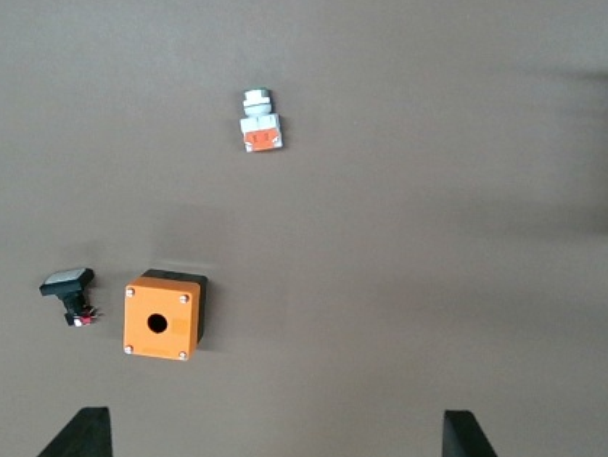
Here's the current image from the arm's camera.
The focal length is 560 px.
Q: Report the depth value at the spot located at [70, 293]. In millimeters, please. Return JSON.
A: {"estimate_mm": 633}
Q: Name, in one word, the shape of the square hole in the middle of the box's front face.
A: Round
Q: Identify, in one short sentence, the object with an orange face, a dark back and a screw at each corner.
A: It is an enclosure box for a push button.
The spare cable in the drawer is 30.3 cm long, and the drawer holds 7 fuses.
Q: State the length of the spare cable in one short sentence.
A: The spare cable is 30.3 cm long.
Q: how about the orange box located at [163, 314], is it farther than 200 mm from the camera
Return JSON.
A: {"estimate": true}
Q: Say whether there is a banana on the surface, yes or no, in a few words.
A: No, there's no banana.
